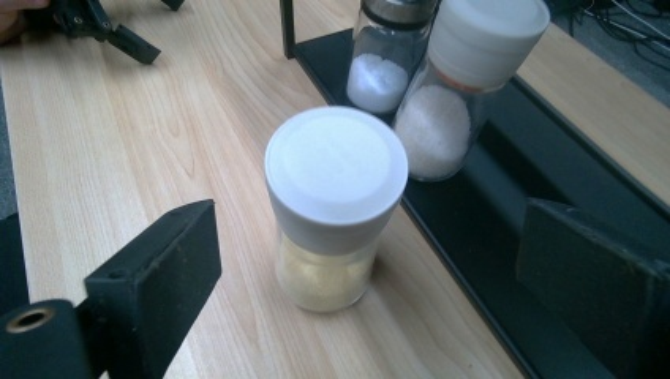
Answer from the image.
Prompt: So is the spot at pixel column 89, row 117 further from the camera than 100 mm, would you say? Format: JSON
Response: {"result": true}

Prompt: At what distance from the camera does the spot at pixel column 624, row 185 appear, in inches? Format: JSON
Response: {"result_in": 11.6}

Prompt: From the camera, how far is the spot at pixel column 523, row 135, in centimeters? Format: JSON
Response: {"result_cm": 31.8}

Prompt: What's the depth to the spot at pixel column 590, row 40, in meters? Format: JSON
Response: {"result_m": 1.496}

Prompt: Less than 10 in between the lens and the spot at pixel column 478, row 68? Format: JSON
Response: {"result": true}

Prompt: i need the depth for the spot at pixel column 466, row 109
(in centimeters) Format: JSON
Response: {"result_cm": 21.6}

